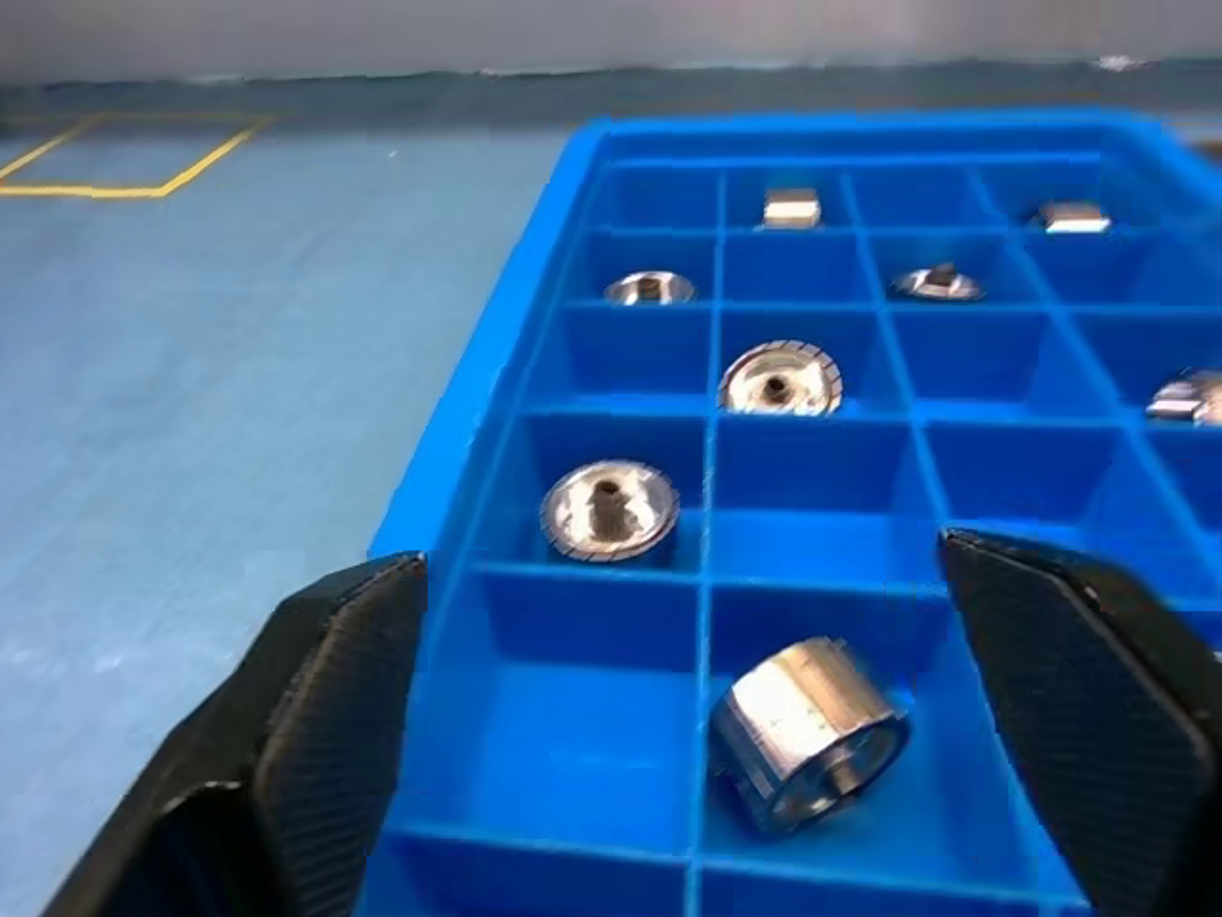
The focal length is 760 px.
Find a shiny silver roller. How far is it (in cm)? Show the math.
Pixel: (804, 730)
Edges: (734, 785), (869, 682)
Span in pixels = sqrt((869 - 734)^2 + (785 - 682)^2) = 170 px
Real span: about 3.2 cm
Distance from the camera = focal length * real span / span in pixels = 760 * 3.2 / 170 = 14.3 cm
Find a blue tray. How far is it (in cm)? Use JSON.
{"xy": [558, 797], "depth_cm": 16.2}
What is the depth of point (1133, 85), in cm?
49.6
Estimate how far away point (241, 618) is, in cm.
21.2
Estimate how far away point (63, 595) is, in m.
0.222
